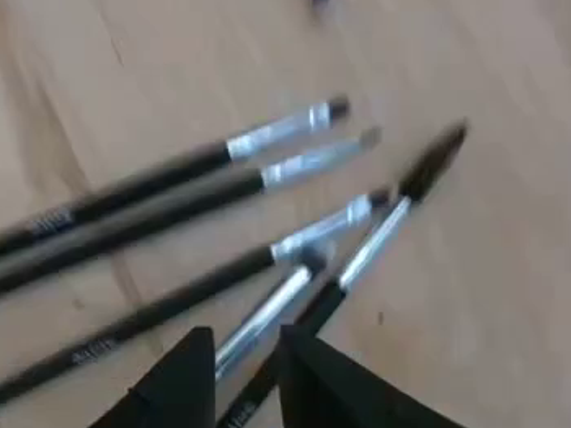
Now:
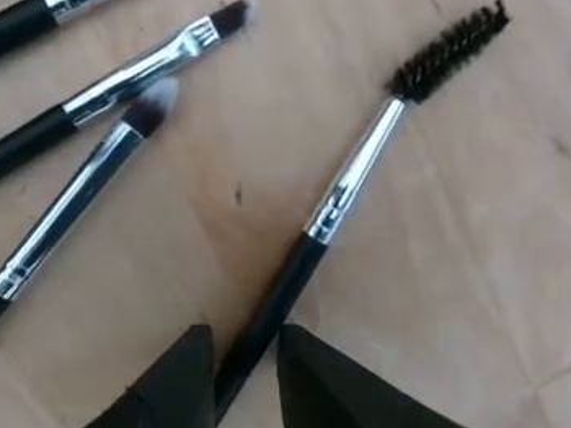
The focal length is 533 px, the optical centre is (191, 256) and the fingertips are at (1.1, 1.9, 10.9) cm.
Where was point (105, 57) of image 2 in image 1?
[295, 216]
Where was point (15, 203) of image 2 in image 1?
[221, 315]
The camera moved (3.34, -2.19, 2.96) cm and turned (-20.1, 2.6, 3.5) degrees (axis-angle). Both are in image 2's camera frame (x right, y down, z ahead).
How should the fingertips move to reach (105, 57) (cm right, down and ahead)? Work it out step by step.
Match in image 1: (295, 216)
Lens distortion: small
With the camera's turn undone = (295, 216) rotated by (20.1, -2.6, -3.5) degrees = (270, 9)
Disparity in x = 270 - 105 = 165 px
Pixels from centre = 270 - 191 = 79 px
Depth = (focal length × move right - pixels from centre × move ahead) / disparity = (533 × 3.34 - 79 × 2.96) / 165 = (1780.22 - 233.84) / 165 = 1546.38 / 165 = 9.4 cm
Right of the camera = (x - centre x) × depth / focal length = (105 - 191) × 9.4 / 533 = -1.5 cm
Down from the camera = (y - centre y) × depth / focal length = (57 - 256) × 9.4 / 533 = -3.5 cm
From the fingertips = (right, down, depth) - fingertips = (-1.5, -3.5, 9.4) - (1.1, 1.9, 10.9) = (-2.6, -5.4, -1.5) cm
If I closed now, would that point be between the fingertips? no
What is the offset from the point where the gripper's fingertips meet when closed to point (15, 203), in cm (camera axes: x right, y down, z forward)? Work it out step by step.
Match in image 1: (221, 315)
Lens distortion: small
With the camera's turn undone = (221, 315) rotated by (20.1, -2.6, -3.5) degrees = (195, 124)
Disparity in x = 195 - 15 = 180 px
Pixels from centre = 195 - 191 = 4 px
Depth = (focal length × move right - pixels from centre × move ahead) / disparity = (533 × 3.34 - 4 × 2.96) / 180 = (1780.22 - 11.84) / 180 = 1768.38 / 180 = 9.8 cm
Right of the camera = (x - centre x) × depth / focal length = (15 - 191) × 9.8 / 533 = -3.2 cm
Down from the camera = (y - centre y) × depth / focal length = (203 - 256) × 9.8 / 533 = -1.0 cm
From the fingertips = (right, down, depth) - fingertips = (-3.2, -1.0, 9.8) - (1.1, 1.9, 10.9) = (-4.3, -2.9, -1.1) cm
If I closed now, would that point be between the fingertips? no
